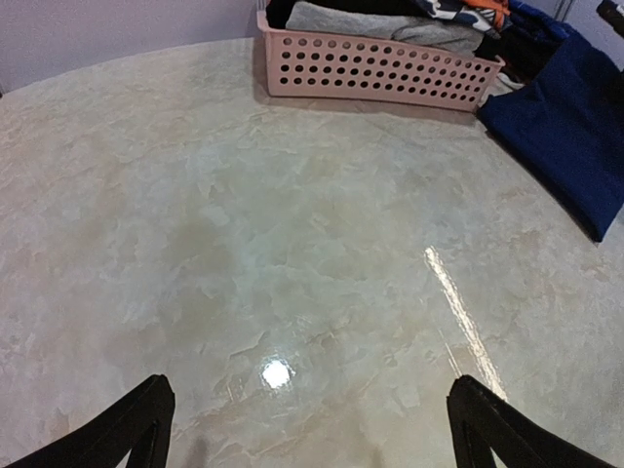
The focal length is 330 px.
From the look of it, the spot at [239, 414] is 6.5 in from the camera.
The distance between the camera and the spot at [228, 57] comes out to 15.7 in.
Given the spot at [326, 150] and the spot at [439, 259], the farther one from the lens is the spot at [326, 150].
